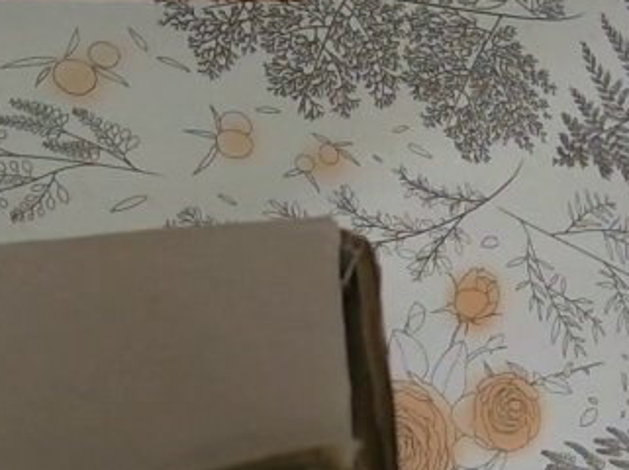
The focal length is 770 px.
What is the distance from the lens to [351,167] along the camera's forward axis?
9.79 inches

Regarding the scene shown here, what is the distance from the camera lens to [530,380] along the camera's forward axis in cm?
25.2

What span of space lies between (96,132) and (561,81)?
0.171 m

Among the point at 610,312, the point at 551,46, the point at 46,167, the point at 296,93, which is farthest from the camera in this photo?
the point at 551,46

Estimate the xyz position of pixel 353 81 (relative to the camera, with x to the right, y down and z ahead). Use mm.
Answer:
(13, -50, 257)

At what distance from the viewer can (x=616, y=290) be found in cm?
27.5

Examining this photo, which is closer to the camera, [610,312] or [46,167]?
[46,167]

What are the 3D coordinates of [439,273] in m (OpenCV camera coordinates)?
(0.041, 0.013, 0.251)

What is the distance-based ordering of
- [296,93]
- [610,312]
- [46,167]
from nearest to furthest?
[46,167]
[296,93]
[610,312]

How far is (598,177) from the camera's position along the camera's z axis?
28.6 cm

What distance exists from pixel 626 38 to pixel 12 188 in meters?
0.237

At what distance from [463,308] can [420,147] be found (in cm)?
5.6

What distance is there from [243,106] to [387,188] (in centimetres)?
5.2

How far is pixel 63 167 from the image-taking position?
0.217 meters

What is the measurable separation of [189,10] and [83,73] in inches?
1.54

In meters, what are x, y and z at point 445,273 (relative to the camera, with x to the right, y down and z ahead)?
(0.043, 0.013, 0.251)

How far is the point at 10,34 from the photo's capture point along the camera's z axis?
0.221 m

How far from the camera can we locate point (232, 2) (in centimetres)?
24.9

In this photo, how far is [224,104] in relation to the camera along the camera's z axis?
0.239 meters

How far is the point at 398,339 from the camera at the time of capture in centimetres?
23.9

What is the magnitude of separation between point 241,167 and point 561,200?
119mm

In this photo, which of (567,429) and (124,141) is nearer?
(124,141)
